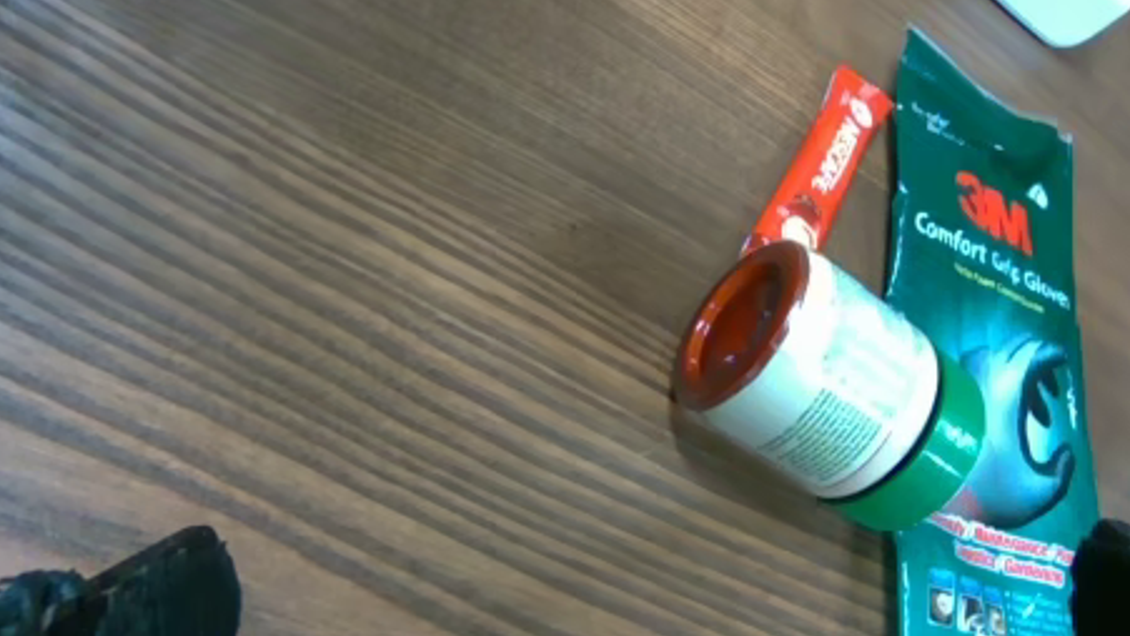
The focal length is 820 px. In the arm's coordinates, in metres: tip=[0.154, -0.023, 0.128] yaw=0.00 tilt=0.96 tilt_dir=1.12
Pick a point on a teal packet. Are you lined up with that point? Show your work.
Teal packet: at (983, 209)
Where the gripper would land if lowered straight down: (362, 583)
Offset right in the image ≈ 0.263 m
Offset up in the image ≈ 0.172 m
Image right, in the arm's axes = (cos(yaw), sin(yaw)) = (cos(0.00), sin(0.00)) = (1.000, 0.000)
Image up, in the arm's axes = (-sin(yaw), cos(yaw)) = (0.000, 1.000)
Move = offset right * image right + offset up * image up = 0.263 * (1.000, 0.000) + 0.172 * (0.000, 1.000) = (0.263, 0.172) m
Goal = tip + move = (0.154, -0.023) + (0.263, 0.172) = (0.417, 0.149) m
Distance to move = sqrt(0.263^2 + 0.172^2) = 0.314 m
Lined up (within 0.02 m)? 0.314 >= 0.02, so no
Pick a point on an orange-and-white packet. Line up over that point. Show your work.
Orange-and-white packet: at (803, 206)
Where the gripper would land if lowered straight down: (362, 583)
Offset right in the image ≈ 0.152 m
Offset up in the image ≈ 0.145 m
Image right, in the arm's axes = (cos(yaw), sin(yaw)) = (cos(0.00), sin(0.00)) = (1.000, 0.000)
Image up, in the arm's axes = (-sin(yaw), cos(yaw)) = (0.000, 1.000)
Move = offset right * image right + offset up * image up = 0.152 * (1.000, 0.000) + 0.145 * (0.000, 1.000) = (0.152, 0.145) m
Goal = tip + move = (0.154, -0.023) + (0.152, 0.145) = (0.306, 0.122) m
Distance to move = sqrt(0.152^2 + 0.145^2) = 0.210 m
Lined up before moving (within 0.02 m)? 0.210 >= 0.02, so no
